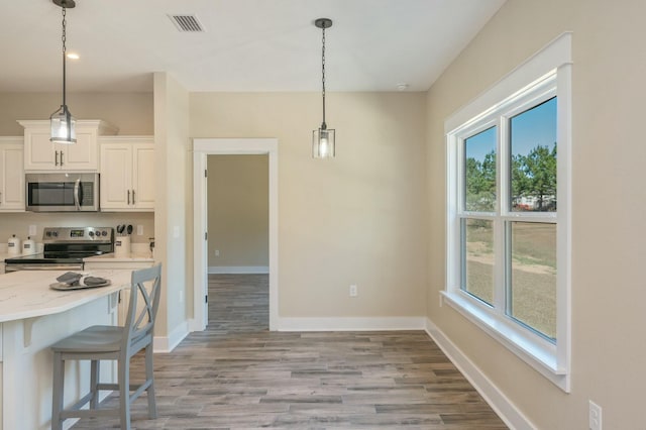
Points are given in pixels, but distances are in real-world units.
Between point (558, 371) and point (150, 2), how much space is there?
3.28m

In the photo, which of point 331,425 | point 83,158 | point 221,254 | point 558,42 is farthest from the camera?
point 221,254

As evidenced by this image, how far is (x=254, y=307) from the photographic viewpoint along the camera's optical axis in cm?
561

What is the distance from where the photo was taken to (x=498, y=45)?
8.74 feet

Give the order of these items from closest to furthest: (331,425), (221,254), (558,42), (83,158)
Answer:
(558,42), (331,425), (83,158), (221,254)

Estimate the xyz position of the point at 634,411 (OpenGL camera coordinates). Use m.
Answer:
(1.22, -0.77, -1.51)

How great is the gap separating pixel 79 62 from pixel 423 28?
3.10m

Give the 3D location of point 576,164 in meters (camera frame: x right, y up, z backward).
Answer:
(1.22, 0.25, -1.85)

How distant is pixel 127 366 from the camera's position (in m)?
2.25

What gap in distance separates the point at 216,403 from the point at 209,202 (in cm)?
621

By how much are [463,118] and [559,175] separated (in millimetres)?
1461

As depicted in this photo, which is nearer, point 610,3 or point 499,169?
point 610,3

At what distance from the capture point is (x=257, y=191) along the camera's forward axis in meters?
8.52

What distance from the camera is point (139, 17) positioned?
9.12 ft

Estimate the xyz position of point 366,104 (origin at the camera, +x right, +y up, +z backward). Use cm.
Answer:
(51, 129, -451)

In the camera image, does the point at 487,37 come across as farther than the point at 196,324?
No

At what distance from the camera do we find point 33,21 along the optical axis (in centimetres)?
284

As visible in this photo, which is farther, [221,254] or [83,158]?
[221,254]

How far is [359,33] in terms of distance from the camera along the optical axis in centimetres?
303

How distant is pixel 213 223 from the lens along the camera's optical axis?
8523mm

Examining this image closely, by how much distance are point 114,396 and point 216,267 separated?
563cm

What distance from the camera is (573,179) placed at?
6.15 ft

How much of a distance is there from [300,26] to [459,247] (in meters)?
2.44
